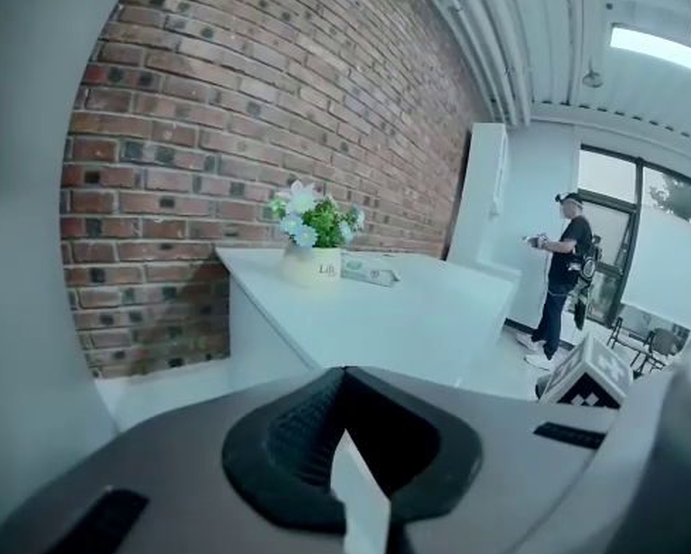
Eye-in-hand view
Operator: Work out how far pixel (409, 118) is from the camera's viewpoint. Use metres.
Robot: 0.915
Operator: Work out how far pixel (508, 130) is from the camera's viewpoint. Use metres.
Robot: 2.013
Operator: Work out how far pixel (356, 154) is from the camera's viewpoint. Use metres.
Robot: 0.774
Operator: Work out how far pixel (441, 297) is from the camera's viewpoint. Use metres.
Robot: 0.510
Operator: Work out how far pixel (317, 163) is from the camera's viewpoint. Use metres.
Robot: 0.670
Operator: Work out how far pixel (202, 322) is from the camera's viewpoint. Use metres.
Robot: 0.570
